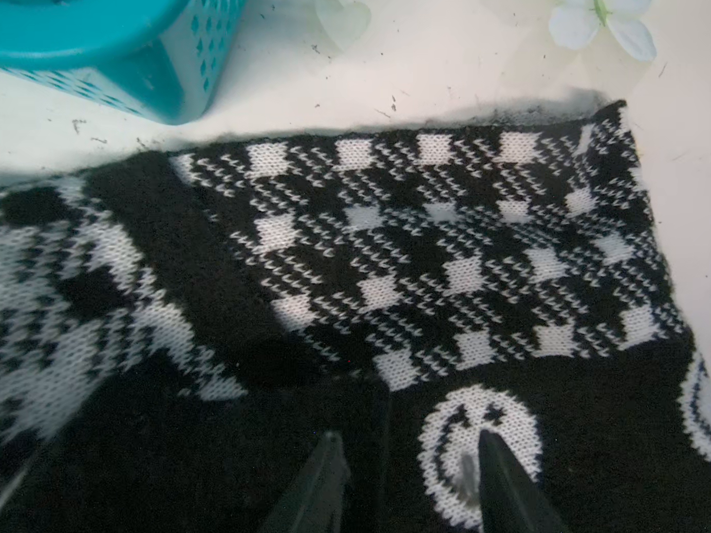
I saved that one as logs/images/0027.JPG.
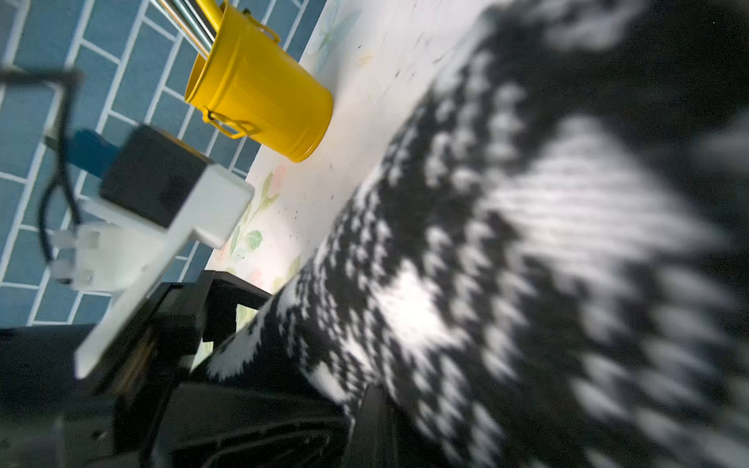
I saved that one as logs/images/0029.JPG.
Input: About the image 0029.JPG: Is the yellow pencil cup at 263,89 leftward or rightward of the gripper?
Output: Hmm, left.
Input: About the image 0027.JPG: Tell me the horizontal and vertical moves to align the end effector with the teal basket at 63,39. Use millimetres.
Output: Go 80 millimeters left and 93 millimeters up.
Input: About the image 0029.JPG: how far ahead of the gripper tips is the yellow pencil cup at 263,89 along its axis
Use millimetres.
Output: Something like 218 millimeters.
